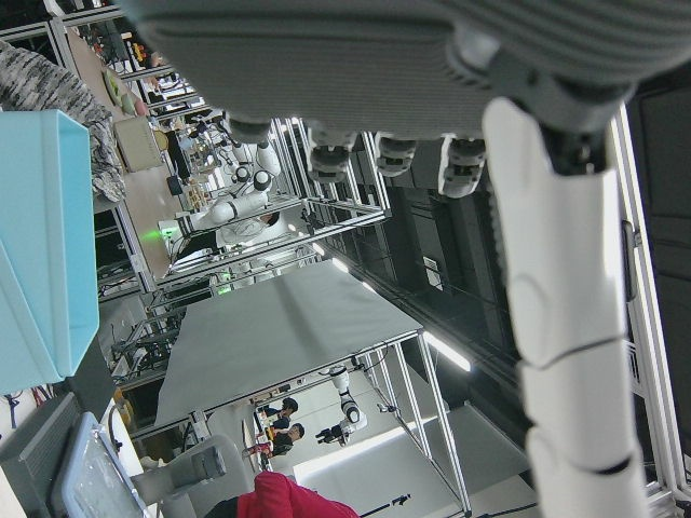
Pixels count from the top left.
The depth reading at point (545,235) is 10 centimeters.
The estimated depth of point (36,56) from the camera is 143 centimeters.
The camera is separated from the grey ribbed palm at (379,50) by 8 centimeters.
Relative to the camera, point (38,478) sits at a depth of 72 centimeters.
